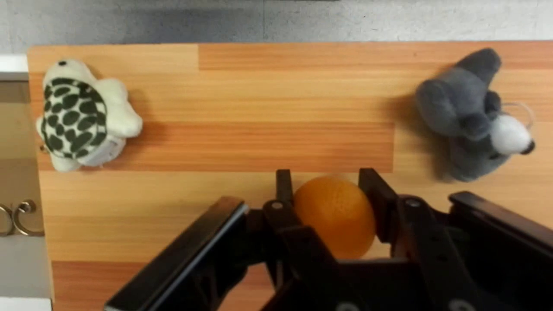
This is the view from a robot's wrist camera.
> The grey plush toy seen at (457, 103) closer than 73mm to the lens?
No
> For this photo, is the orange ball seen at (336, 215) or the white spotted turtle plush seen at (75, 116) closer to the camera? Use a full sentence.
Between the orange ball seen at (336, 215) and the white spotted turtle plush seen at (75, 116), the one that comes first in depth is the orange ball.
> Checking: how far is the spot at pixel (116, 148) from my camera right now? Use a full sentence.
From the viewpoint of this photo, the spot at pixel (116, 148) is 186mm away.
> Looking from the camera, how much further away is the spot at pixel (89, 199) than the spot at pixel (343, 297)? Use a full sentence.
How much farther the spot at pixel (89, 199) is than the spot at pixel (343, 297) from the camera: 136mm.
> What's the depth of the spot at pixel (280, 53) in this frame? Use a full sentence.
Along the camera's viewing axis, the spot at pixel (280, 53) is 191mm out.
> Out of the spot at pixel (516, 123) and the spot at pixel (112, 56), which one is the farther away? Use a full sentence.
In this photo, of the spot at pixel (516, 123) and the spot at pixel (112, 56), the more distant one is the spot at pixel (112, 56).
